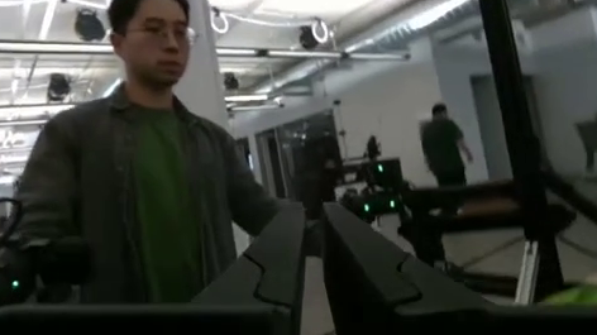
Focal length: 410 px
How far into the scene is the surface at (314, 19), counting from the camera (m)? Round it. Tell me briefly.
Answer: Its depth is about 5.1 meters.
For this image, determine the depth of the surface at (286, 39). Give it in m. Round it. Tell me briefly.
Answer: I'd say 5.2 meters.
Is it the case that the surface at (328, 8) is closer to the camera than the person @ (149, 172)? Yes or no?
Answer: no
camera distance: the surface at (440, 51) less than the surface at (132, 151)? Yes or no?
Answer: no
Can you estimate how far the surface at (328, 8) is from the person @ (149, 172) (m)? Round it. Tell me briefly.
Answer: Roughly 4.6 meters in a straight line.
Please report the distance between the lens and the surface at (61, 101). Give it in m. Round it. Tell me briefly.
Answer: Its depth is about 5.1 meters.
